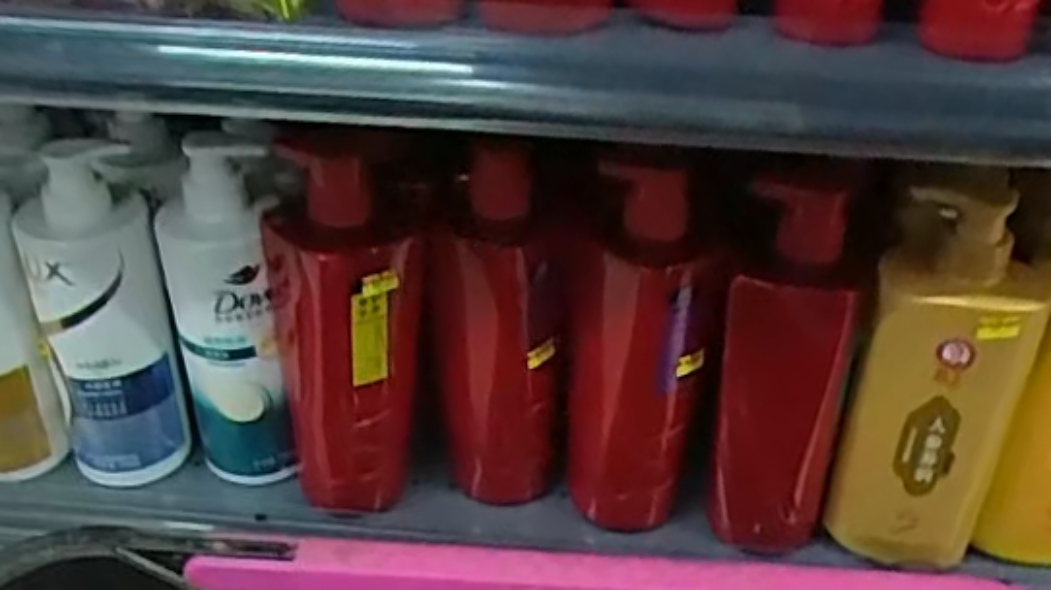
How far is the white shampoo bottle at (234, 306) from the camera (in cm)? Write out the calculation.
Edges: (207, 130), (236, 483)
Real size ≈ 21.2 cm
Apparent size = √((236 − 207)² + (483 − 130)²) = 354 px
Focal length ≈ 1090 px
Depth = focal length × real size / apparent size = 1090 × 21.2 / 354 = 65.3 cm
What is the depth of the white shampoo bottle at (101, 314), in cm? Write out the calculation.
Edges: (60, 139), (146, 484)
Real size ≈ 21.5 cm
Apparent size = √((146 − 60)² + (484 − 139)²) = 356 px
Depth = focal length × real size / apparent size = 1090 × 21.5 / 356 = 65.8 cm
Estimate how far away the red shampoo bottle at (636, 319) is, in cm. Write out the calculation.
Edges: (648, 158), (643, 530)
Real size ≈ 21.4 cm
Apparent size = √((648 − 643)² + (530 − 158)²) = 372 px
Depth = focal length × real size / apparent size = 1090 × 21.4 / 372 = 62.7 cm
